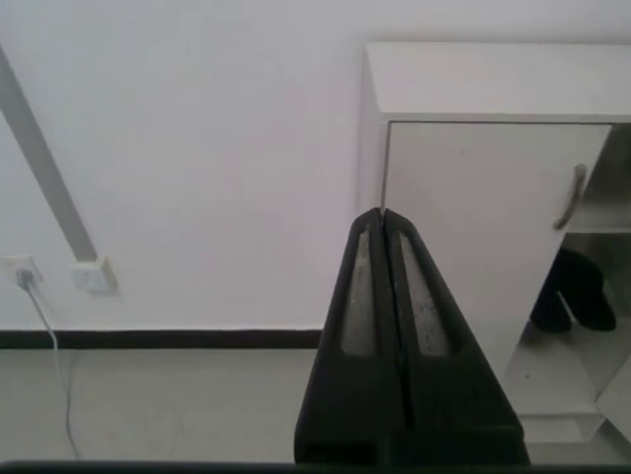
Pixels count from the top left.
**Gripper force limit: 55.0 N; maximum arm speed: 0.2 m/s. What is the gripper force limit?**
The gripper force limit is 55.0 N.

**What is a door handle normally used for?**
It is used for pulling a door open or closed.

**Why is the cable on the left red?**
It isn't red; it's white or light grey.

**What's the depth to the cabinet seen at column 505, row 79?**
48.4 cm

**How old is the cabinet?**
The photo can't show how old the cabinet is.

**The surface at column 368, row 98 or the surface at column 3, row 441, which one's closer?**
the surface at column 368, row 98

**From this vantage point, how far off is the surface at column 146, row 98?**
69.0 cm

